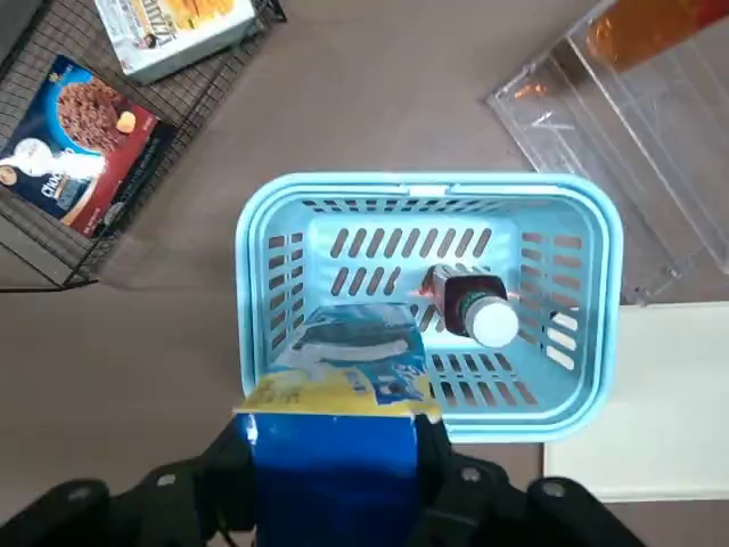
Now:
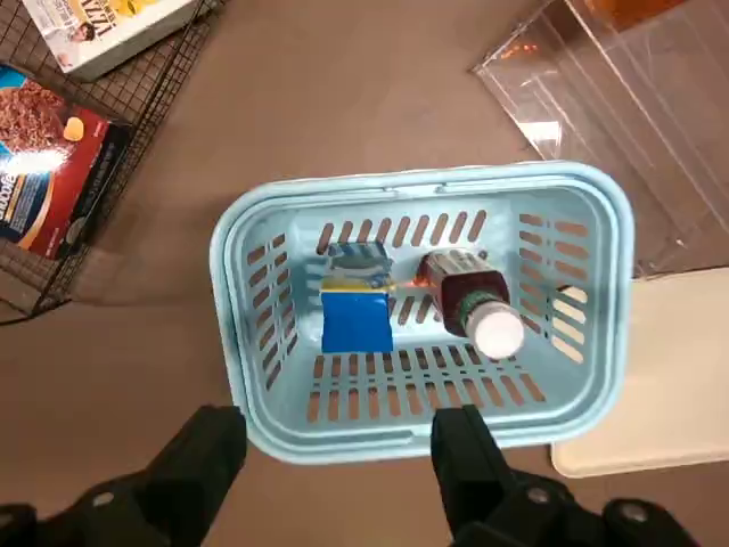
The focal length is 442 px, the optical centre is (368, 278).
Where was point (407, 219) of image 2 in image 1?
[417, 231]
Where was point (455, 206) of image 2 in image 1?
[462, 222]
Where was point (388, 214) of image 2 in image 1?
[400, 224]
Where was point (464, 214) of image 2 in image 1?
[470, 231]
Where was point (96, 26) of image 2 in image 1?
[158, 37]
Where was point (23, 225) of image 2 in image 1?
[68, 203]
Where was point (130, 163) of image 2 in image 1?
[169, 159]
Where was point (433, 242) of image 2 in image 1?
[440, 254]
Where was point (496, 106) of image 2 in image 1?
[505, 134]
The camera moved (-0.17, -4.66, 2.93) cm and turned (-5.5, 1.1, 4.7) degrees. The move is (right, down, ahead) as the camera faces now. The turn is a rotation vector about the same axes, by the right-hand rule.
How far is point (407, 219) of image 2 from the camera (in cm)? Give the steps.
Match in image 1: (417, 231)
Lens distortion: small
Corrected for the turn = (417, 231) rotated by (5.5, -1.1, -4.7) degrees = (403, 184)
Disparity in y = 184 − 219 = -35 px
Pixels from centre = 184 − 278 = -94 px
Depth = (focal length × move down − pixels from centre × move ahead) / disparity = (442 × (-4.66) − (-94) × 2.93) / (-35) = (-2059.72 − (-275.42)) / (-35) = -1784.3 / (-35) = 51.0 cm
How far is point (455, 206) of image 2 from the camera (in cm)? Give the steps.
Match in image 1: (462, 222)
Lens distortion: small
Corrected for the turn = (462, 222) rotated by (5.5, -1.1, -4.7) degrees = (448, 171)
Disparity in y = 171 − 206 = -35 px
Pixels from centre = 171 − 278 = -107 px
Depth = (focal length × move down − pixels from centre × move ahead) / disparity = (442 × (-4.66) − (-107) × 2.93) / (-35) = (-2059.72 − (-313.51)) / (-35) = -1746.21 / (-35) = 49.9 cm
